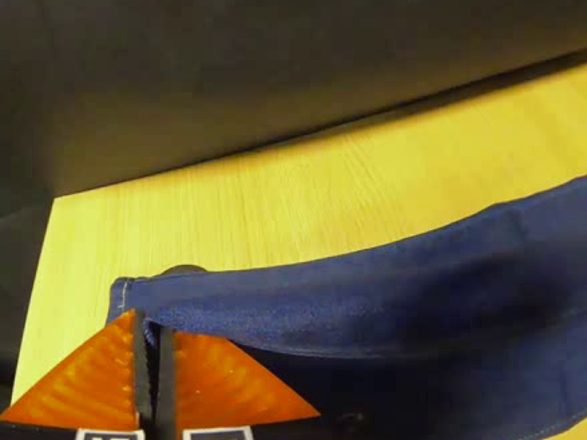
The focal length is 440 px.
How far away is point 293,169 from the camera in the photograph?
392 mm

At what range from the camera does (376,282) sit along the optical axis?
0.30 meters

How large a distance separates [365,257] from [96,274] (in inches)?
9.26

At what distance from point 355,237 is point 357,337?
9.2 cm

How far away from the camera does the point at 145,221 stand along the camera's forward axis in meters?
0.39

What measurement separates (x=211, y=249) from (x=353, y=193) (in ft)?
0.43

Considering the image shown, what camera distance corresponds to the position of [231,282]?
1.072 ft

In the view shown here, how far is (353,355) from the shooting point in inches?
10.72

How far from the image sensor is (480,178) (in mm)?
343

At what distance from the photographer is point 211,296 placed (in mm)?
320

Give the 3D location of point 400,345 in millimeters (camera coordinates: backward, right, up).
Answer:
(-271, 76, -96)

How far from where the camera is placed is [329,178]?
37.8 centimetres

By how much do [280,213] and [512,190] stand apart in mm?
202

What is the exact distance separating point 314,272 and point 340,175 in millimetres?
106

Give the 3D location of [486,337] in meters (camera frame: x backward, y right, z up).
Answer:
(-0.260, 0.135, -0.094)

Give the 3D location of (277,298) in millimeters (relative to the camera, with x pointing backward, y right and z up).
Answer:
(-309, -9, -65)

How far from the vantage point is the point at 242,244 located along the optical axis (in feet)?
1.16

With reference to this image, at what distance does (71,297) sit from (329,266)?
0.23 meters
